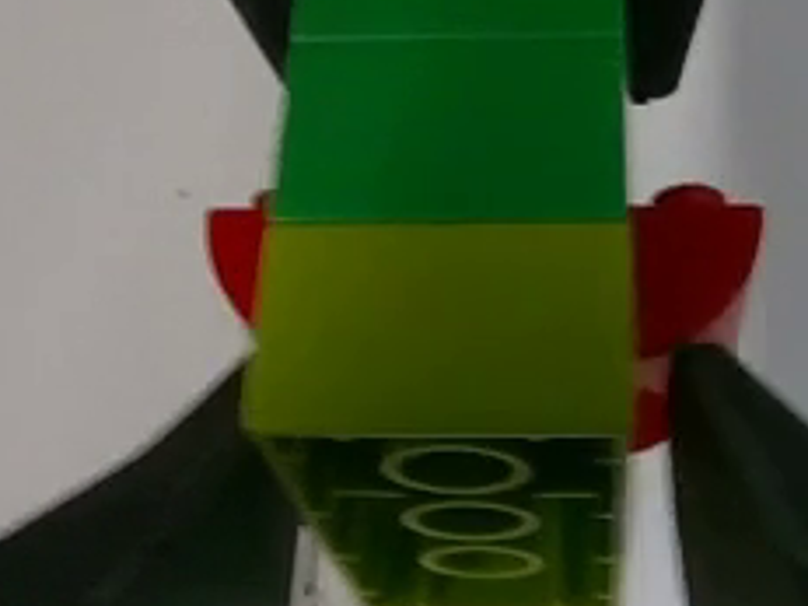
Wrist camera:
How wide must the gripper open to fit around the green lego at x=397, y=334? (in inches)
About 0.7 in, judging by the image.
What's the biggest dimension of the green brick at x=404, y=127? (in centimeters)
Roughly 3.1 cm.
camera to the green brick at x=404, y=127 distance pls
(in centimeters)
Somewhere near 12.5 cm.
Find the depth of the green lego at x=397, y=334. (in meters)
I'd say 0.116 m.
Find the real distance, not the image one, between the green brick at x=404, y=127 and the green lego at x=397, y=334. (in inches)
The distance is about 0.8 in.
